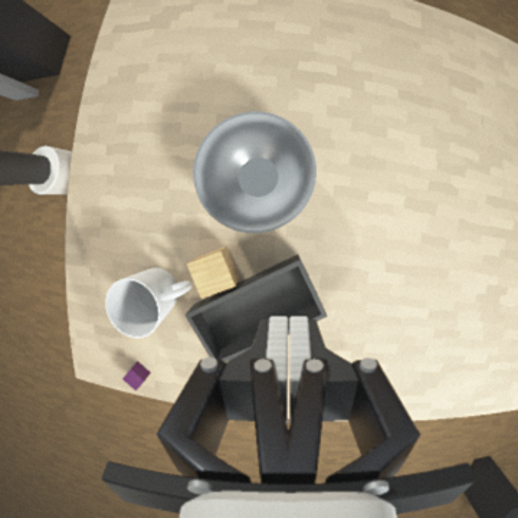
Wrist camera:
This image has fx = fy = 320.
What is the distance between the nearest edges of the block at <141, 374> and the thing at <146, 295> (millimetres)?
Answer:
112
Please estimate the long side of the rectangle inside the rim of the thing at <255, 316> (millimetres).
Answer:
180
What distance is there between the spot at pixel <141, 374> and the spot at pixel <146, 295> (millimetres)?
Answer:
150
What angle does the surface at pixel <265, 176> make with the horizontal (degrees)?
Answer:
0
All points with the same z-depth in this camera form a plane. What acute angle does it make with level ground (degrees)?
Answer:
10
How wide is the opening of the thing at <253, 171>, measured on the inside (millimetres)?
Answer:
154
